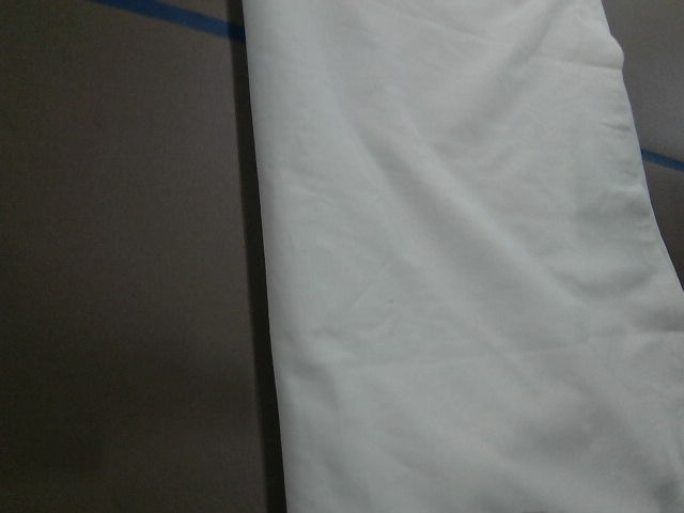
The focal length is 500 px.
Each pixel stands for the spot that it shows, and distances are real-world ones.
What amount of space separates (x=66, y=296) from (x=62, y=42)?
0.360 feet

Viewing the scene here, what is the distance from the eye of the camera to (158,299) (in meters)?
0.206

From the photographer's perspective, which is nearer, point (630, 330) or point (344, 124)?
point (344, 124)

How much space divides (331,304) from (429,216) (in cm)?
8.1

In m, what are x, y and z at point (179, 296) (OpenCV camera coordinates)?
(-0.069, 0.016, 0.210)

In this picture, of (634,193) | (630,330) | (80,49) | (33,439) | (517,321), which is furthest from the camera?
(634,193)

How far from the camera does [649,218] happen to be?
386 millimetres

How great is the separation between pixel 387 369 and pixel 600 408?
0.165 meters

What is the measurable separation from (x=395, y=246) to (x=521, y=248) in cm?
9.4

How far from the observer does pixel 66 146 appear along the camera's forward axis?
203 millimetres

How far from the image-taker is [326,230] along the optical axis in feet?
0.787

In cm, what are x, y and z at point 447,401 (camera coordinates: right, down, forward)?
(5.2, 7.0, 24.6)

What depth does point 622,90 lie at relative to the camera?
411 mm

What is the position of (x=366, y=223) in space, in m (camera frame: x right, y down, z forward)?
(0.012, -0.018, 0.252)

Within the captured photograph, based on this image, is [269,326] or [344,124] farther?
[344,124]

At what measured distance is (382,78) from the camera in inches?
11.21

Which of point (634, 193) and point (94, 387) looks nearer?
point (94, 387)

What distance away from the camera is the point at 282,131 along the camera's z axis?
24.3cm

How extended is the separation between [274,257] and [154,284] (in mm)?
52

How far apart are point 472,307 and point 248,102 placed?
6.26 inches

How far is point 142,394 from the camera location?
0.196 metres

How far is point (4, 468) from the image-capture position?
0.171 meters

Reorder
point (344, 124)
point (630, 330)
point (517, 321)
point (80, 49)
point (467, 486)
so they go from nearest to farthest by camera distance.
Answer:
1. point (80, 49)
2. point (467, 486)
3. point (344, 124)
4. point (517, 321)
5. point (630, 330)
